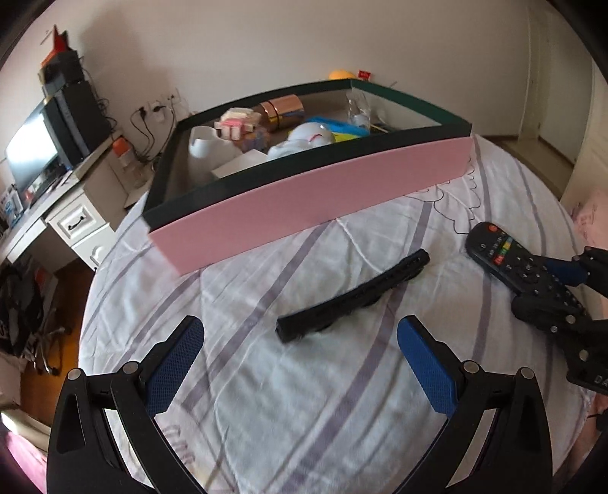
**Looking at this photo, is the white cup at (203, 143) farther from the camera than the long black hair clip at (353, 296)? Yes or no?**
yes

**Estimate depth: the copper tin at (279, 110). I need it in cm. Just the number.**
26.1

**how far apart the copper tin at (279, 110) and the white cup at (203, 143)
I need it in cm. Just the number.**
12.9

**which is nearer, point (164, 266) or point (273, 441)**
point (273, 441)

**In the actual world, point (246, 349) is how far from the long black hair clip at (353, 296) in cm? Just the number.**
6.3

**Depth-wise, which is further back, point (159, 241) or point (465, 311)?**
point (159, 241)

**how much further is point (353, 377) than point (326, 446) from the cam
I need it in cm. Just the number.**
2.1

